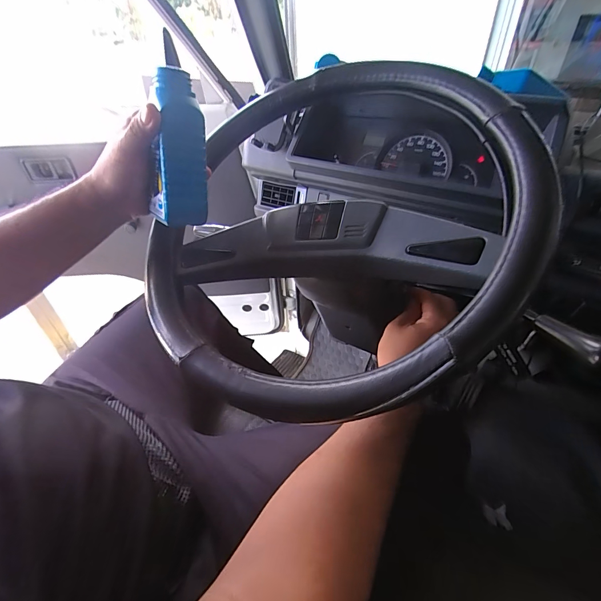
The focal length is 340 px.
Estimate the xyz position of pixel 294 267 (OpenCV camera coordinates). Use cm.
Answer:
(-0.6, -3.6, 36.5)

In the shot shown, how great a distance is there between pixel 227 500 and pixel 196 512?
0.094 feet

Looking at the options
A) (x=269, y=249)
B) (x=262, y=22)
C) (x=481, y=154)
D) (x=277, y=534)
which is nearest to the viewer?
(x=277, y=534)

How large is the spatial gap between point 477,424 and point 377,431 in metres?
0.678

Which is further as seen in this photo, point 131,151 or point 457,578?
point 457,578

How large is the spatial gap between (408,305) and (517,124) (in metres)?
0.211

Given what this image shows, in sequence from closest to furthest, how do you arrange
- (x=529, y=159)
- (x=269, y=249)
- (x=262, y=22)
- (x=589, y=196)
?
(x=529, y=159) → (x=269, y=249) → (x=589, y=196) → (x=262, y=22)

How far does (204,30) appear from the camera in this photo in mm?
649

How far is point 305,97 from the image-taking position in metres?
0.412

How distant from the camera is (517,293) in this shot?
24.4 centimetres

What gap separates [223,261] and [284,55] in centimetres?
49.6

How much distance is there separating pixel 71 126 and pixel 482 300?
150.0 centimetres

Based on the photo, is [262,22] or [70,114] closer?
[262,22]

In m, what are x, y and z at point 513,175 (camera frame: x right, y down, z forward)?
(0.181, -0.106, 0.289)

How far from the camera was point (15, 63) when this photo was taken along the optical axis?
1099 millimetres

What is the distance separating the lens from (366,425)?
31.1 cm

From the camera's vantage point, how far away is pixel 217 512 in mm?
308

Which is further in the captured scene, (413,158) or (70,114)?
(70,114)

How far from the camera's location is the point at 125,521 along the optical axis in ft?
0.853

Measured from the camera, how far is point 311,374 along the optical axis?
110.2cm

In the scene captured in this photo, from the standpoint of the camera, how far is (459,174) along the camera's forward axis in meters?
0.561

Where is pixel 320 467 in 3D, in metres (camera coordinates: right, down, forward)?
(0.017, 0.143, 0.289)

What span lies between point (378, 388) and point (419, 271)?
118 millimetres
